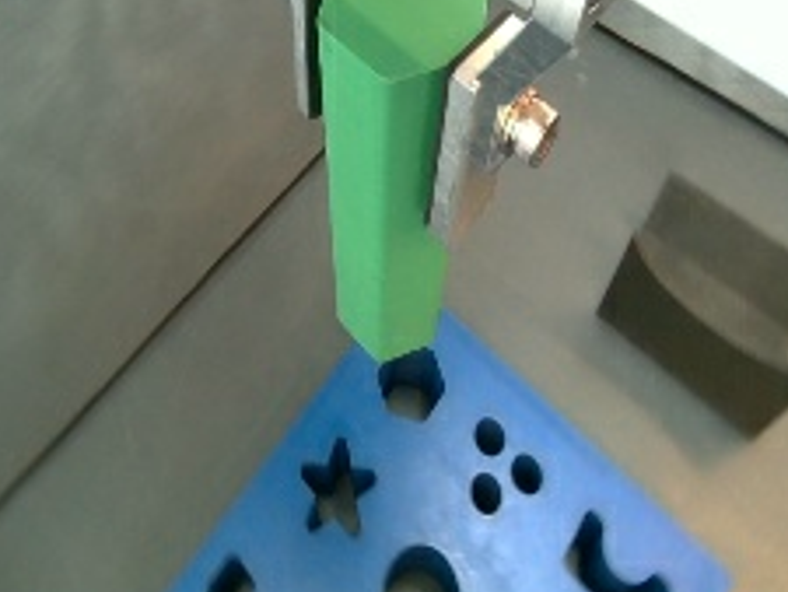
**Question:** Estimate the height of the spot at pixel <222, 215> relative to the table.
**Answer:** around 0.9 inches

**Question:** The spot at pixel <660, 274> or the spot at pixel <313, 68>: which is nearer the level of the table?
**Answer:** the spot at pixel <660, 274>

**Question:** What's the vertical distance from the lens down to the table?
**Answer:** around 14.6 inches

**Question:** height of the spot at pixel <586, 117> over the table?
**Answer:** around 0.0 inches

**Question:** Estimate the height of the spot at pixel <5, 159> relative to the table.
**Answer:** around 5.5 inches

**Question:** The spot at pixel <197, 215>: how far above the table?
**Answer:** around 1.4 inches

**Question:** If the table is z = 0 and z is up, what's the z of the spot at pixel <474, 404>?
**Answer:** around 1.9 inches

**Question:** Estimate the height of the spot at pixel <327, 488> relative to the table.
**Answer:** around 0.7 inches

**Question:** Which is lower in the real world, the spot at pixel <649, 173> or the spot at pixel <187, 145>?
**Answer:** the spot at pixel <649, 173>

